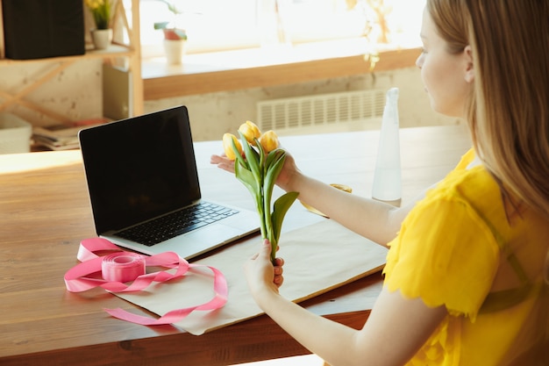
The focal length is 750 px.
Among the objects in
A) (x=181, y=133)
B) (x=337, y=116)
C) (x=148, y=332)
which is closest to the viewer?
(x=148, y=332)

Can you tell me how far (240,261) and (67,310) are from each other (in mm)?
317

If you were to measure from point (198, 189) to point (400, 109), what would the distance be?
8.32 feet

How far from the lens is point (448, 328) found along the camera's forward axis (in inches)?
39.4

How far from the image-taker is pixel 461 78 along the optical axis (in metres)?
1.00

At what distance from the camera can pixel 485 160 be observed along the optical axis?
3.15 feet

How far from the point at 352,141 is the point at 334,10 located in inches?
81.7

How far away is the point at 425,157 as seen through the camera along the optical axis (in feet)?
6.31

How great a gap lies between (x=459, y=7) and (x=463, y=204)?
0.25 metres

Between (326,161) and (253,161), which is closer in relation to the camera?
(253,161)

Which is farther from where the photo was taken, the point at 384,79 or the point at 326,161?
the point at 384,79

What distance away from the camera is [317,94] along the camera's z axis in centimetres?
380

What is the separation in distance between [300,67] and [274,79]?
0.47ft

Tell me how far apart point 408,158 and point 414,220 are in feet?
3.27

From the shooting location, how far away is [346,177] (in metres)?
1.77

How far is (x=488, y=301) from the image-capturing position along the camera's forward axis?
3.21 feet

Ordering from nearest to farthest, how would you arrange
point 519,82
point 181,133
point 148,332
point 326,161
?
point 519,82 → point 148,332 → point 181,133 → point 326,161

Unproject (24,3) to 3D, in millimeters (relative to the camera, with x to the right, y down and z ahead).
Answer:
(-901, -644, 2699)

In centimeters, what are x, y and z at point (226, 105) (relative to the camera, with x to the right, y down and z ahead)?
(-23, -37, 358)

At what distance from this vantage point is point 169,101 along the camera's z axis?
3.43 m

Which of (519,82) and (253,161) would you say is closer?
(519,82)

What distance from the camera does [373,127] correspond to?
3.94 meters

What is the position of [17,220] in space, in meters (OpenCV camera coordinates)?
(-0.52, 0.08, 1.52)
